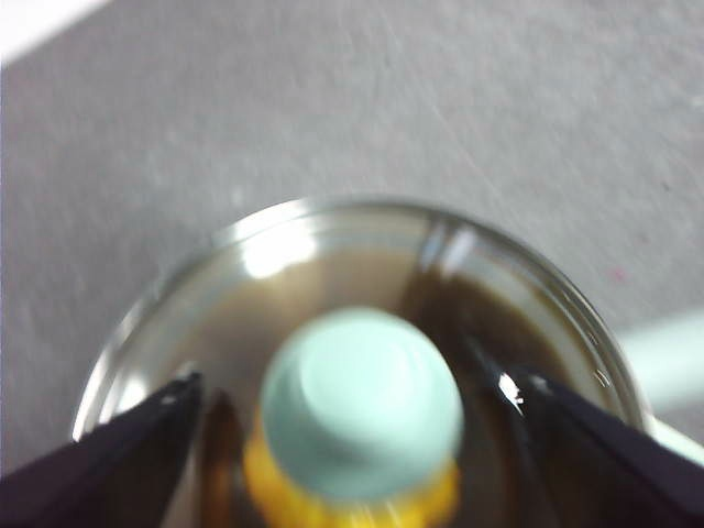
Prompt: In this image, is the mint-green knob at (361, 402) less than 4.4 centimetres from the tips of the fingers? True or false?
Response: true

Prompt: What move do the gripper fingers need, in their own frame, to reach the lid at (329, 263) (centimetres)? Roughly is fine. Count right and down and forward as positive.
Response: (-1, -1, 7)

